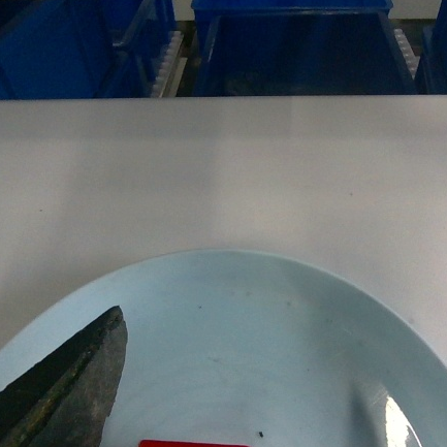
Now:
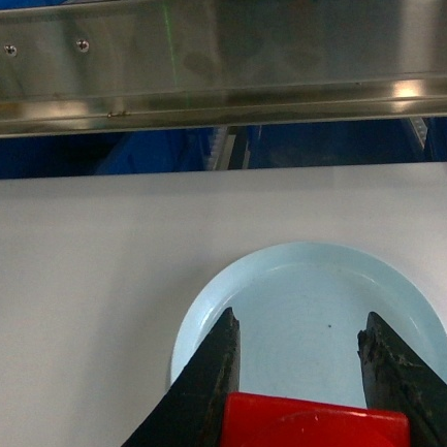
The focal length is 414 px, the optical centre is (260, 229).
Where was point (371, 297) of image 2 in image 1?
[345, 366]
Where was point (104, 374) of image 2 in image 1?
out of view
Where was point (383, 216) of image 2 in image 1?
[375, 190]
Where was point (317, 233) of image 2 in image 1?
[254, 222]
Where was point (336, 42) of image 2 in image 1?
out of view
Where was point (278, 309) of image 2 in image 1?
[159, 390]
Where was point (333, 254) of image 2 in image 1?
[278, 274]
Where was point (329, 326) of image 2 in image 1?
[260, 435]
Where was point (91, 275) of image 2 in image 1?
out of view
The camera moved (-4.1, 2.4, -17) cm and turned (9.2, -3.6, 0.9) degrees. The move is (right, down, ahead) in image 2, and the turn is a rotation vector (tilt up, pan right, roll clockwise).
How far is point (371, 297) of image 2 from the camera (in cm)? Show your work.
Same point in image 1: (345, 366)
Lens distortion: small
With the camera's turn undone = (345, 366) rotated by (-9.2, 3.6, -0.9) degrees = (383, 446)
Disparity in y = 446 - 297 = 149 px
Pixels from centre = 446 - 229 = 217 px
Depth = (focal length * move down - pixels from centre * move ahead) / disparity = (414 * 2.4 - 217 * (-17)) / 149 = (993.6 - (-3689)) / 149 = 4682.6 / 149 = 31.4 cm
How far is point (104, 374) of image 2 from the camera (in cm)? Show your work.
Same point in image 1: out of view, so can't triangulate
Depth by eye ~ 29.8 cm
